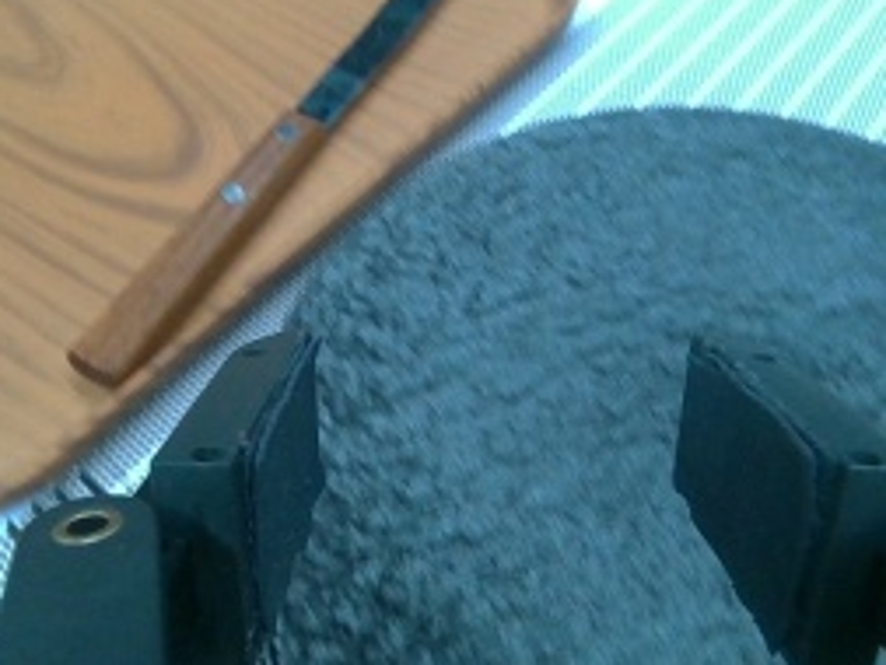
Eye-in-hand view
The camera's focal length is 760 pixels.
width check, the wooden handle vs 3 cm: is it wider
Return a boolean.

False

